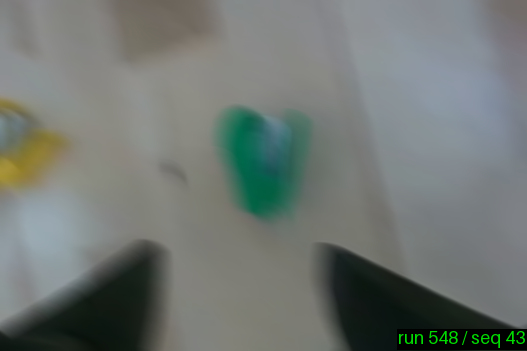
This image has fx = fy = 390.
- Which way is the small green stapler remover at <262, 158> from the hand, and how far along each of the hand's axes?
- 0.9 centimetres to the right, then 1.9 centimetres up, then 3.7 centimetres forward
